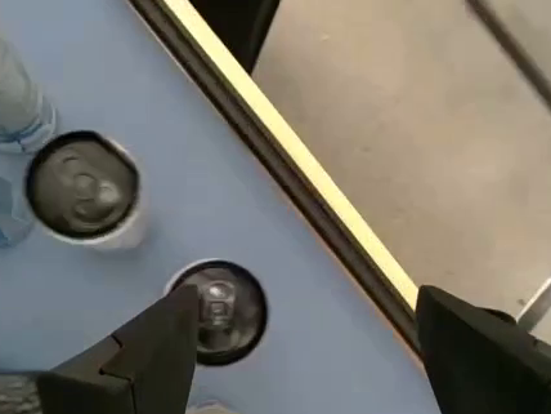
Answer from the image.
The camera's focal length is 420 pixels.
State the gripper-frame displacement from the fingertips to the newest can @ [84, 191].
Left: 11.0 centimeters / up: 0.0 centimeters / forward: 11.4 centimeters
